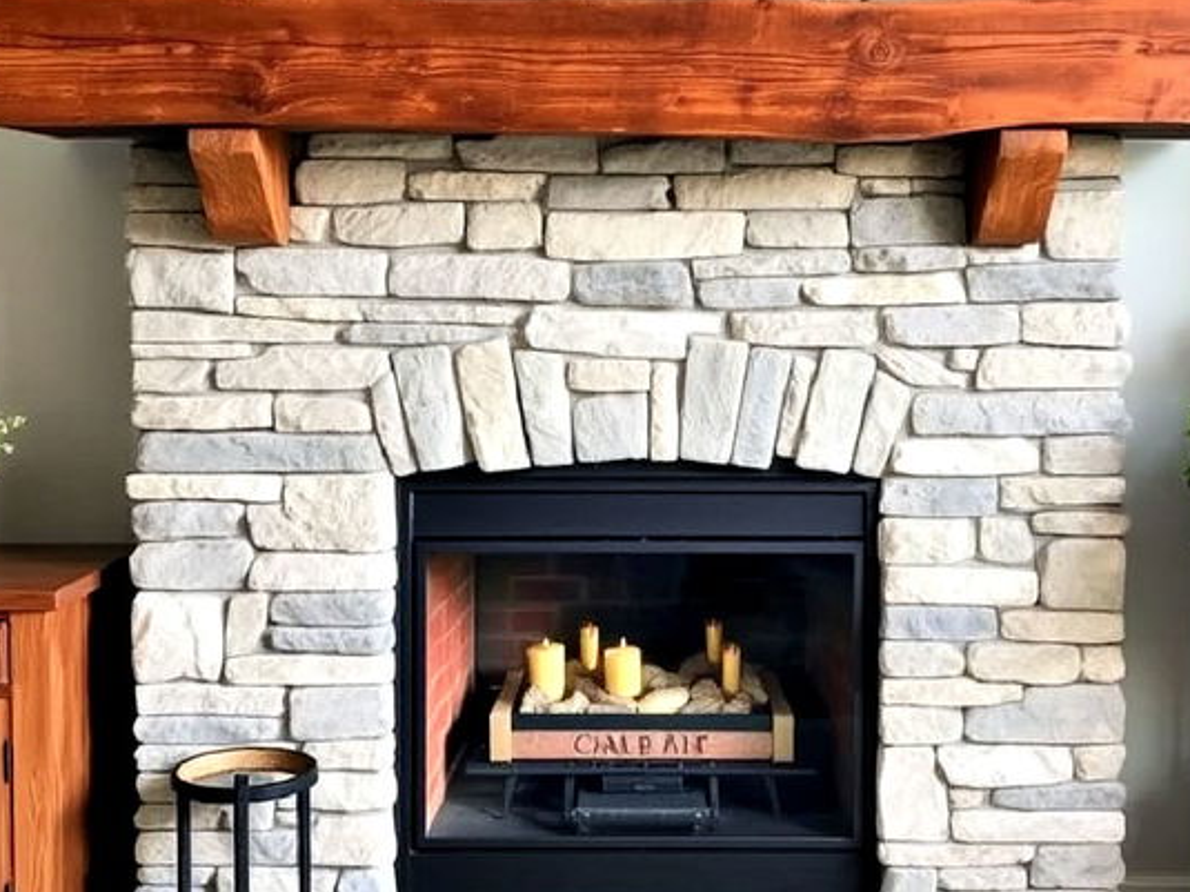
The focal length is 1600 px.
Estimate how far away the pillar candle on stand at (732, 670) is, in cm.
298.4
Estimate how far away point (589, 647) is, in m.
3.027
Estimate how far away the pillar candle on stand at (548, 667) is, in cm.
299.8
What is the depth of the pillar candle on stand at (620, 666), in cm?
298.2
